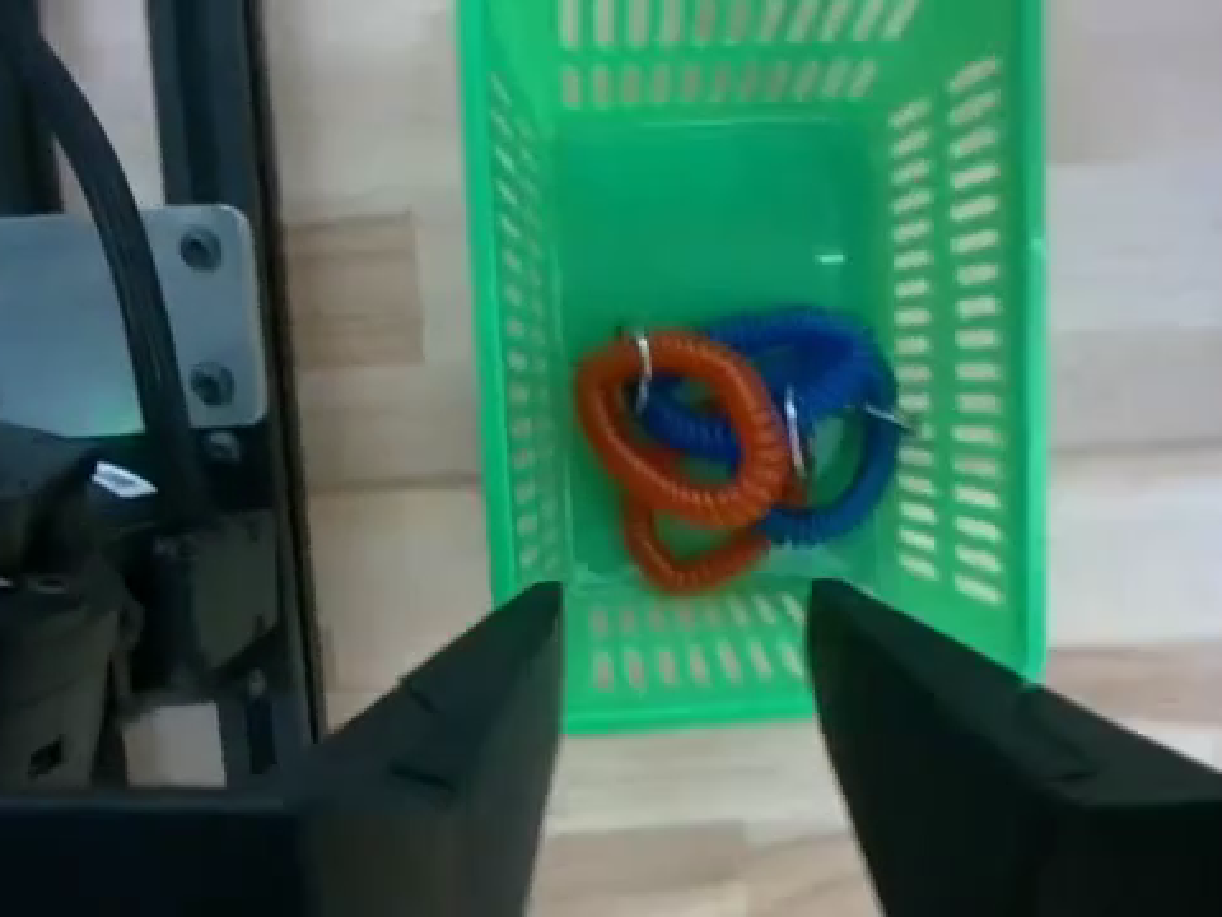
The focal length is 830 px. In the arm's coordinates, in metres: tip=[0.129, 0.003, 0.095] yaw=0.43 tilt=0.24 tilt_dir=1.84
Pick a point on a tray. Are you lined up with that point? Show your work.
Tray: pixel (520, 510)
Going straight down, the gripper lands at: (644, 504)
Error right in the picture ≈ -0.027 m
Error up in the picture ≈ 0.004 m
Picture right, in the arm's axes = (cos(yaw), sin(yaw)) = (cos(0.43), sin(0.43)) = (0.909, 0.417)
Picture up, in the arm's axes = (-sin(yaw), cos(yaw)) = (-0.417, 0.909)
Move = error right × picture right + error up × picture up = -0.027 × (0.909, 0.417) + 0.004 × (-0.417, 0.909) = (-0.026, -0.008) m
Target = tip + move = (0.129, 0.003) + (-0.026, -0.008) = (0.103, -0.005) m
Distance to move = √((-0.026)² + (-0.008)²) = 0.027 m
Lined up (within 0.02 m)? 0.027 ≥ 0.02, so no
